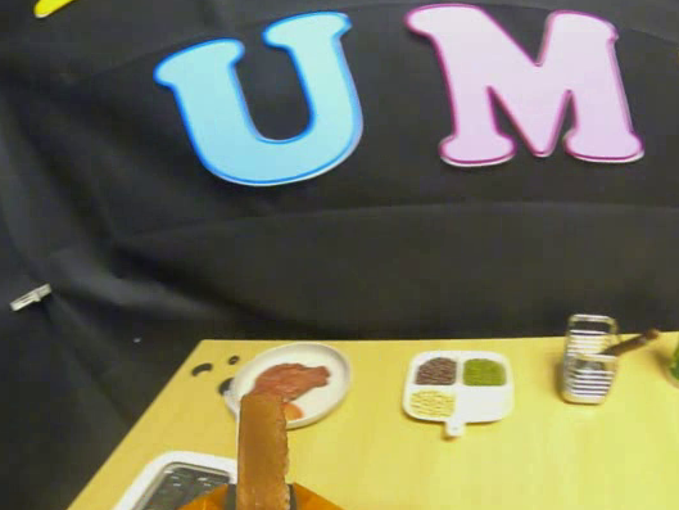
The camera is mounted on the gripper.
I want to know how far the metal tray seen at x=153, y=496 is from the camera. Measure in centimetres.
I'd estimate 27.6 centimetres.
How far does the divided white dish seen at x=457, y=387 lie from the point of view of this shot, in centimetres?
56.1 centimetres.
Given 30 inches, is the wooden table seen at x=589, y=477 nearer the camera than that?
yes
